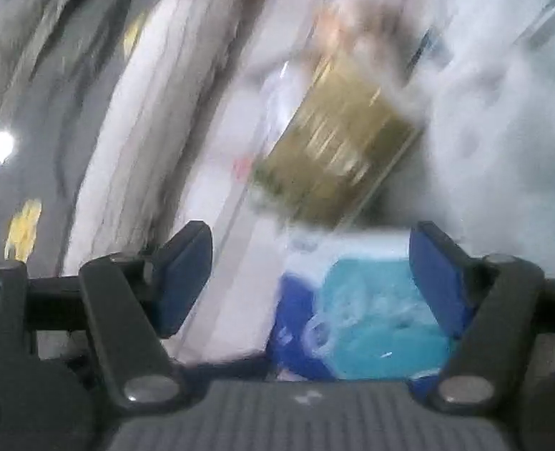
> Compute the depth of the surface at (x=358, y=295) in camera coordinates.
257 millimetres
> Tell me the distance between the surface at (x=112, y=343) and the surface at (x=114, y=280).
21 millimetres
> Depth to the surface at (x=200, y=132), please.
446 millimetres
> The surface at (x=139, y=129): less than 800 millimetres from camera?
yes
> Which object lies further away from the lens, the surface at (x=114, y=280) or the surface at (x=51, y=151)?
the surface at (x=51, y=151)
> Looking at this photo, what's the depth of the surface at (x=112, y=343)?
71 millimetres
